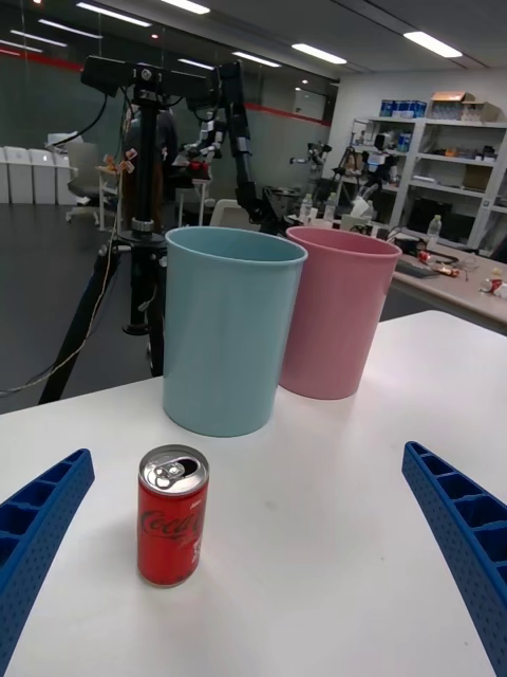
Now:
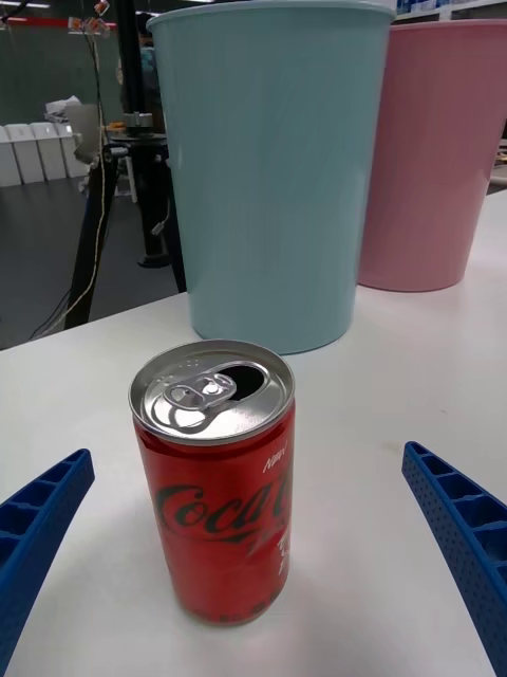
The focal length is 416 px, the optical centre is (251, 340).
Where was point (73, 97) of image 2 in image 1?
[75, 133]
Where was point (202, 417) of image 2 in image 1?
[168, 482]
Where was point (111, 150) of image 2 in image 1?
[118, 247]
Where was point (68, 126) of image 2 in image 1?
[66, 157]
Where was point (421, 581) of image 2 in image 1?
[264, 575]
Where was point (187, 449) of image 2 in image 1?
[160, 495]
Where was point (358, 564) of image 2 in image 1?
[234, 565]
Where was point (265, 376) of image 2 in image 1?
[198, 465]
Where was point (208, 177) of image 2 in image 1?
[188, 329]
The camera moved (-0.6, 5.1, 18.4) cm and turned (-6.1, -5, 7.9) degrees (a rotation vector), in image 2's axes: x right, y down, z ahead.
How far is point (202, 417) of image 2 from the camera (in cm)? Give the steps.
Same point in image 1: (168, 482)
Lens distortion: small
With the camera's turn undone = (168, 482) rotated by (6.1, 5, -7.9) degrees = (223, 440)
Parallax in y = 440 − 417 = 23 px
Pixels from centre = 440 − 340 = 100 px
Depth = (focal length × move down − pixels from centre × move ahead) ÷ parallax = (416 × 5.1 − 100 × 18.4) ÷ 23 = (2121.6 − 1840) ÷ 23 = 281.6 ÷ 23 = 12.2 cm
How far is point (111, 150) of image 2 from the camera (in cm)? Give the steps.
Same point in image 1: (118, 247)
Lens distortion: small
With the camera's turn undone = (118, 247) rotated by (6.1, 5, -7.9) degrees = (139, 219)
Parallax in y = 219 − 150 = 69 px
Pixels from centre = 219 − 340 = -121 px
Depth = (focal length × move down − pixels from centre × move ahead) ÷ parallax = (416 × 5.1 − (-121) × 18.4) ÷ 69 = (2121.6 − (-2226.4)) ÷ 69 = 4348 ÷ 69 = 63.0 cm
